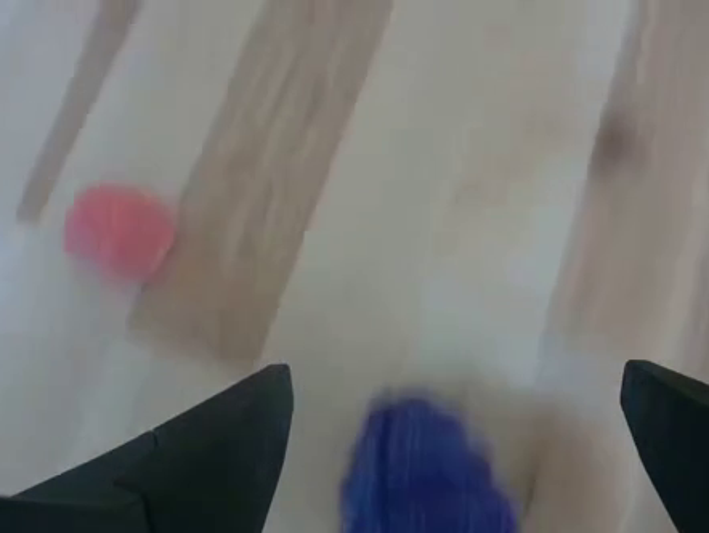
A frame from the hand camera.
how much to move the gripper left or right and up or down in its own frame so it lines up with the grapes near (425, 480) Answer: left: 0.005 m / down: 0.055 m
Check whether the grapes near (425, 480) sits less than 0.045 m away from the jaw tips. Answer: nope
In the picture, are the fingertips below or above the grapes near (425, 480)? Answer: above
